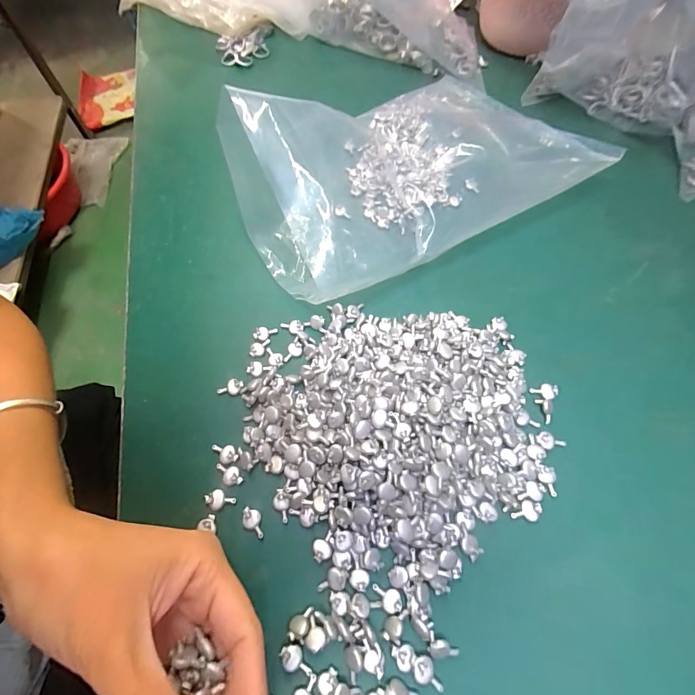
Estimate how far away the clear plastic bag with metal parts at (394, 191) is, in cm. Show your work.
Edge pixels: (227, 171), (625, 153)
Actual size ≈ 33.9 cm
Size in the image = sqrt((625 - 227)^2 + (171 - 153)^2) = 398 px
Focal length ≈ 390 px
Distance = focal length * actual size / size in the image = 390 * 33.9 / 398 = 33.2 cm
